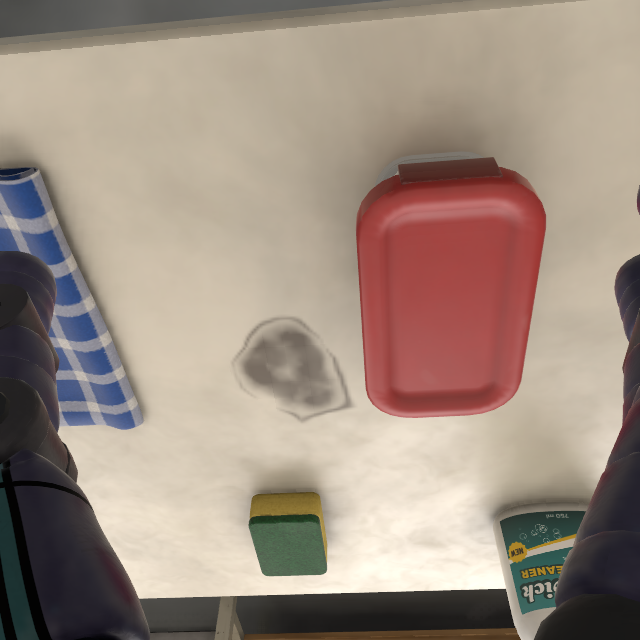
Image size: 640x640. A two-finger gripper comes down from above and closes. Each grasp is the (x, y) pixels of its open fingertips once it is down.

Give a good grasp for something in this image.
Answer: [[247, 528], [335, 525]]

